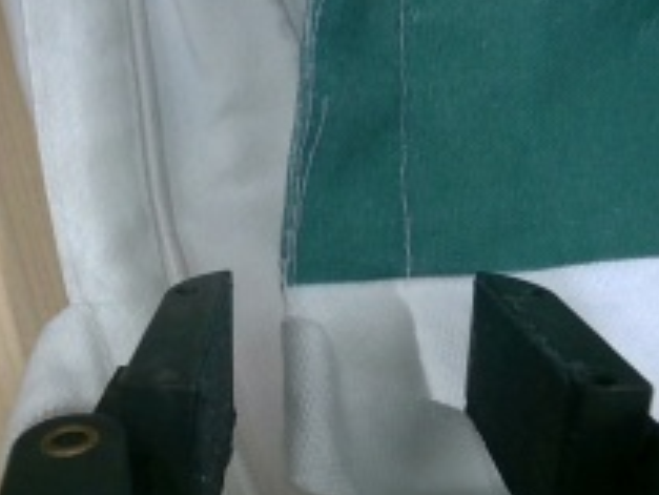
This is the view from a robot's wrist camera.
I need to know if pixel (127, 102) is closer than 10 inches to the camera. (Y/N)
Y
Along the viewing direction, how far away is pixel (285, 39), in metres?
About 0.171 metres
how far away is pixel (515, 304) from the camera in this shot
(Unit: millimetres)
About 86 millimetres
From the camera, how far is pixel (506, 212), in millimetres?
About 130 millimetres
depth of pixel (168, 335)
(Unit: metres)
About 0.084 metres
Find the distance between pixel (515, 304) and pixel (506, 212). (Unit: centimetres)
About 4.7 centimetres
